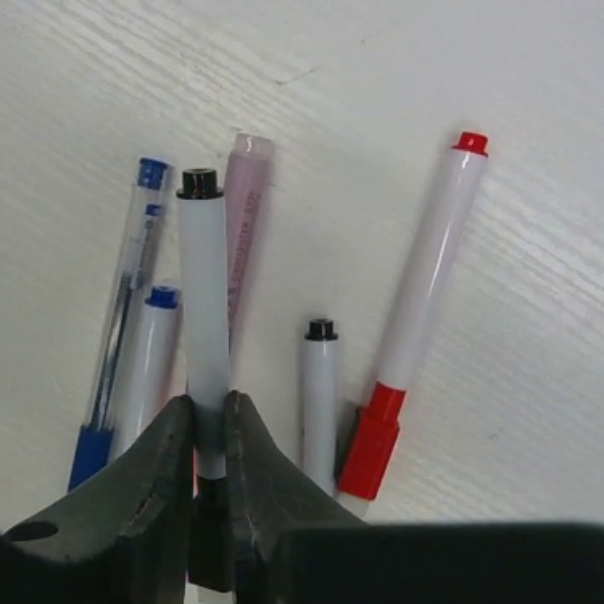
Q: how long is the red cap at (x=371, y=451)
A) 5cm
B) 2cm
C) 3cm
D) 1cm
A: C) 3cm
Q: I want to know how far the red cap at (x=371, y=451) is from the black-tipped white pen at (x=202, y=298).
A) 8cm
B) 13cm
A: A) 8cm
Q: Camera-to-black-tipped white pen at (x=202, y=298) range?
A) 21cm
B) 13cm
A: B) 13cm
